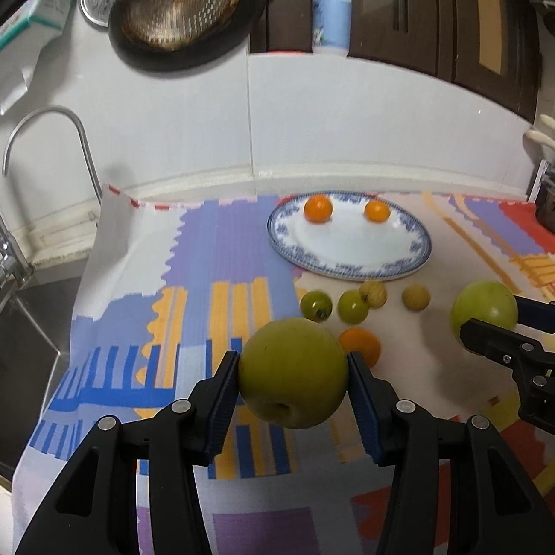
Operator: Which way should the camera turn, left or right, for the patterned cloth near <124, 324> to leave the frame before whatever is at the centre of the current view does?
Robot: right
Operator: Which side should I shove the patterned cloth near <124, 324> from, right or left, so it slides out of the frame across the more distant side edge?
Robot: left
